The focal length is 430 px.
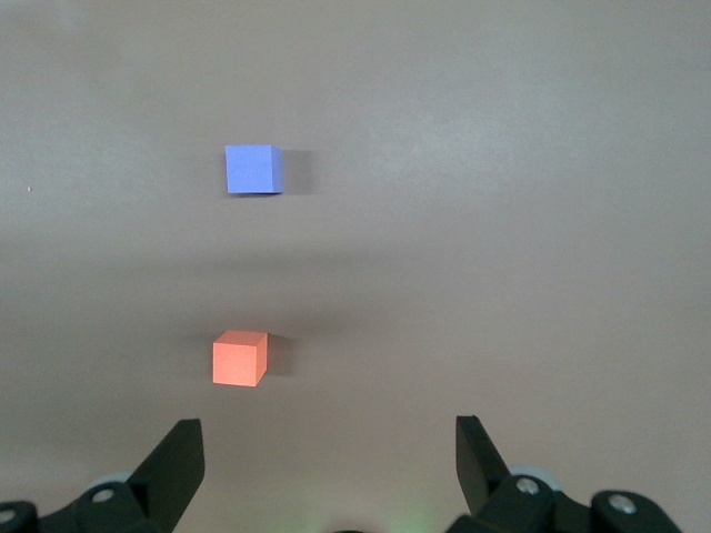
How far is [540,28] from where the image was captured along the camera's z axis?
1.812 ft

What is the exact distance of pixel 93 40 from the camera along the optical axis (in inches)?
23.12

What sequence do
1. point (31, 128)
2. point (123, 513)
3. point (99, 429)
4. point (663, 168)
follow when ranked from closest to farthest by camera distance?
point (123, 513)
point (663, 168)
point (31, 128)
point (99, 429)

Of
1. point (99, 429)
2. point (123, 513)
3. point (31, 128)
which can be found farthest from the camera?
point (99, 429)

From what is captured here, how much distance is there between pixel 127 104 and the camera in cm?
60.0

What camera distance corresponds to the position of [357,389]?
659 mm

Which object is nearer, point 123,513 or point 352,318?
point 123,513

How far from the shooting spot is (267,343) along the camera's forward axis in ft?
2.141

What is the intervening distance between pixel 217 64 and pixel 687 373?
80.4 cm

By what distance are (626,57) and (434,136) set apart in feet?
0.862

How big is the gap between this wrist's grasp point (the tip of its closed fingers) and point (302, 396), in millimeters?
527

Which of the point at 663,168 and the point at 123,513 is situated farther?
the point at 663,168

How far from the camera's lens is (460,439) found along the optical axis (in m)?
0.145

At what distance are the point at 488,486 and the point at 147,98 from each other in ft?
2.153

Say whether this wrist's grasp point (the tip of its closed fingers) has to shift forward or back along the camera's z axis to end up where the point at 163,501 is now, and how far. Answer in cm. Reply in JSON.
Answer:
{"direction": "back", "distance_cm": 4.2}

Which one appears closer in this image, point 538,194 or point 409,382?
point 538,194

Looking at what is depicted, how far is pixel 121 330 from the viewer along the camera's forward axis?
26.12 inches

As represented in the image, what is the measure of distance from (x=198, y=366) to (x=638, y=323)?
0.660 metres

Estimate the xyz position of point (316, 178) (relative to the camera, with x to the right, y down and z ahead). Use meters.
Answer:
(-0.059, -0.126, 0.604)

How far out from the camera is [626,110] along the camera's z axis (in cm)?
56.5

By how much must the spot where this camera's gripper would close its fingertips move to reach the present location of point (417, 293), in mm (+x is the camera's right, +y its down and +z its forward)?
(96, -23, 463)

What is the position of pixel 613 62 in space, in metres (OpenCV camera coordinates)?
(0.333, -0.268, 0.555)

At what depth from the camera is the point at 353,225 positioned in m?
0.613

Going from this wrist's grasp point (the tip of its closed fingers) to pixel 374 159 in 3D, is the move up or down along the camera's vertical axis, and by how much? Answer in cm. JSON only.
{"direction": "up", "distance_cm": 21.0}

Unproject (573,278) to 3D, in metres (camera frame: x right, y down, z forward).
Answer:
(0.307, 0.014, 0.609)

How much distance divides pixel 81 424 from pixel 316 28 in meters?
0.712

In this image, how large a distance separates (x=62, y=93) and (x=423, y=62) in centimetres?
50.7
